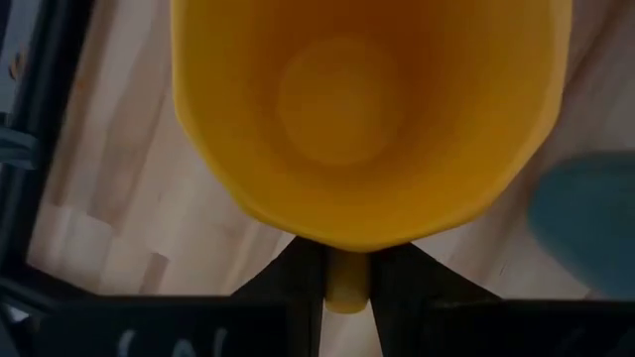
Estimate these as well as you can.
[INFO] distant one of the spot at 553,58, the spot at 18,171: the spot at 18,171
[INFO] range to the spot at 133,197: 0.212 m
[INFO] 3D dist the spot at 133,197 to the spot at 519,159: 0.220 m
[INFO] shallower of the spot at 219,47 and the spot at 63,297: the spot at 219,47
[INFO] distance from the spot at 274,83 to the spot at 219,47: 0.049 m
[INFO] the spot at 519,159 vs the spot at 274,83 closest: the spot at 519,159
